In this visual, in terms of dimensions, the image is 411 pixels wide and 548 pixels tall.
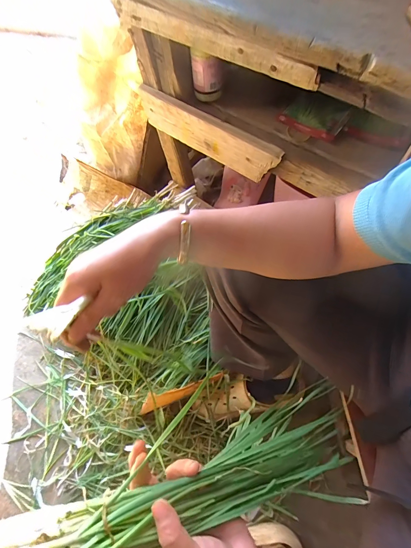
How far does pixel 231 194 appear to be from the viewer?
87.7cm

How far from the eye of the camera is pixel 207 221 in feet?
0.95

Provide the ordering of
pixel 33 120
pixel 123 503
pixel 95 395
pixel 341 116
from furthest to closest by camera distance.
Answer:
pixel 33 120, pixel 95 395, pixel 341 116, pixel 123 503

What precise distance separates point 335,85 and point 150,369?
25.79 inches

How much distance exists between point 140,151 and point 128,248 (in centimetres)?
73.0

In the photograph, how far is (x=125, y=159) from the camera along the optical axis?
912 millimetres

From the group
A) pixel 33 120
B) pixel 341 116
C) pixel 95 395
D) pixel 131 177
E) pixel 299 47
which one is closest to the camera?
pixel 299 47

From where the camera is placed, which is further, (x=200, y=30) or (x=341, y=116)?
(x=341, y=116)

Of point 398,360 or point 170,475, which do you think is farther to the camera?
point 398,360

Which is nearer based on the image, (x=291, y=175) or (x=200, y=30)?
(x=200, y=30)

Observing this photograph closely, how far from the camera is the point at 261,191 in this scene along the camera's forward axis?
84.1cm

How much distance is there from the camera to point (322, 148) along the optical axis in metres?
0.51

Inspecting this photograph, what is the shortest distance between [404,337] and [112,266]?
1.101 ft

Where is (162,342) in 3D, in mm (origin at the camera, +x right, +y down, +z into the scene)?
(-103, 164, 695)

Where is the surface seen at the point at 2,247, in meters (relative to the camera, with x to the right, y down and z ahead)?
(-0.784, -0.103, 1.121)

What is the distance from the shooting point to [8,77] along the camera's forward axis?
3.401ft

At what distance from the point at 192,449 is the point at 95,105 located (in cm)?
95.5

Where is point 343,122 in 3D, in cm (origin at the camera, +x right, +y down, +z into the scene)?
(24.7, -27.3, 52.1)

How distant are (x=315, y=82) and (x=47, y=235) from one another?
1029 millimetres

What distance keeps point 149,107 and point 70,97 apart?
2.125 ft

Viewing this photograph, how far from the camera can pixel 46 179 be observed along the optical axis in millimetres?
1139

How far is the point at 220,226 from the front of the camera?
296 millimetres

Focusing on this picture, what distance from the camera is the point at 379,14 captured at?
323 mm
